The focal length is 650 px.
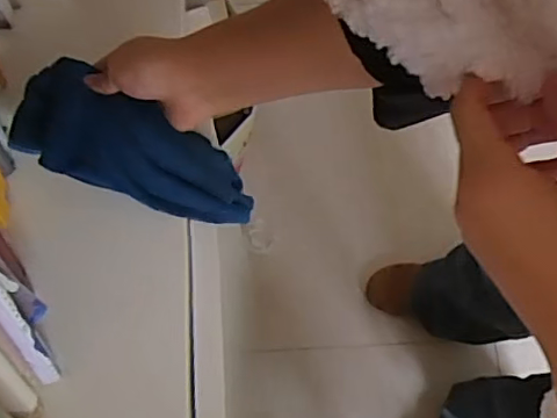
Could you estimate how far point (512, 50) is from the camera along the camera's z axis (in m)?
0.28

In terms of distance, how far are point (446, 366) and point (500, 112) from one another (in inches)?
39.51

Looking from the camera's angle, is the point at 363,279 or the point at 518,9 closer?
the point at 518,9

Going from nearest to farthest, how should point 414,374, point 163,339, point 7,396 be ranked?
point 7,396 < point 163,339 < point 414,374

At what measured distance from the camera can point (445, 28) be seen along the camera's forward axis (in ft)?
0.92

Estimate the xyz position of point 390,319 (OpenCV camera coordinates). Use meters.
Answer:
(0.216, 0.214, 1.255)

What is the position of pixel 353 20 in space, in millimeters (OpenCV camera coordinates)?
(36, -91, 314)

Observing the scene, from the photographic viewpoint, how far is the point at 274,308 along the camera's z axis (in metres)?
1.26

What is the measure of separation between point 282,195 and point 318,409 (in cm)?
41.7

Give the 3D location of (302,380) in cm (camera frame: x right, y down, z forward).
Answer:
(4.5, 32.4, 123.1)

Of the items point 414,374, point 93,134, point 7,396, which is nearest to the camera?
point 7,396

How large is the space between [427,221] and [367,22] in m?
1.06

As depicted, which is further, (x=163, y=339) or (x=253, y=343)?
(x=253, y=343)

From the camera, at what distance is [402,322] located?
1.25 metres

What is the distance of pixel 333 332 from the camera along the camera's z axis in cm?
125.0

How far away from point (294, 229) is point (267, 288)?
131mm

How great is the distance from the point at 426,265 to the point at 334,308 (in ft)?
0.65

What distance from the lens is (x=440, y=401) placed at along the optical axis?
1.20m

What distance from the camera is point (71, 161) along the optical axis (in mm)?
490

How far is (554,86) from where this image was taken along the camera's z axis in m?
0.28

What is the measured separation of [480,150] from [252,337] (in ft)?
3.32

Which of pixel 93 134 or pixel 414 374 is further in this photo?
pixel 414 374

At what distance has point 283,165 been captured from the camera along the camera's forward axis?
4.274ft
